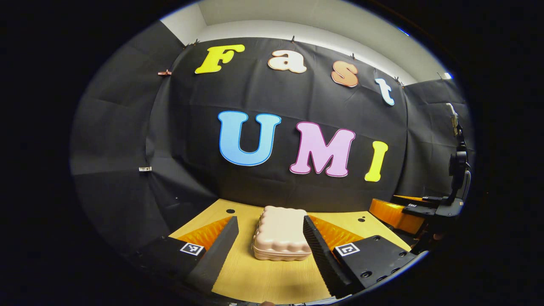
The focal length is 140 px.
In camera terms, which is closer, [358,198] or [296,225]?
[296,225]

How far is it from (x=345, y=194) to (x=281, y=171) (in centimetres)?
46.1

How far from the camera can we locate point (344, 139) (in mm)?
739

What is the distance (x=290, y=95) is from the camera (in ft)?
2.381

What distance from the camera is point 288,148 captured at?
0.755 metres

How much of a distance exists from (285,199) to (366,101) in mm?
932

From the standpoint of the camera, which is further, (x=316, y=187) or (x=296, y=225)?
(x=316, y=187)

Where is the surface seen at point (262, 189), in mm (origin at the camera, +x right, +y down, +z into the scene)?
(-76, 229, 808)

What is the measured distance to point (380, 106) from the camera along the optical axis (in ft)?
2.357

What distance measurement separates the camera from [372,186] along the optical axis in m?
0.779

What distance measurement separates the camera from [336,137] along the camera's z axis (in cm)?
74.2

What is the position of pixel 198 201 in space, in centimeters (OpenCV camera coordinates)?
(-54.9, 37.2, 82.7)

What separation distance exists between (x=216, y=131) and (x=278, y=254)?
2.500ft

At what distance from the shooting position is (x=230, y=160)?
75.8 centimetres

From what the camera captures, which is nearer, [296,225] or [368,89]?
[296,225]

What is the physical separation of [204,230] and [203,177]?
814 mm

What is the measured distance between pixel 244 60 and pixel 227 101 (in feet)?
1.231

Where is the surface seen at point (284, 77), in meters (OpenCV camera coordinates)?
(0.058, -0.543, 0.716)

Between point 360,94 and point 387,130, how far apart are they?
1.151ft

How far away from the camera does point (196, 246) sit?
6.3 centimetres

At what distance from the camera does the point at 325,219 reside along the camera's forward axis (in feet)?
2.389
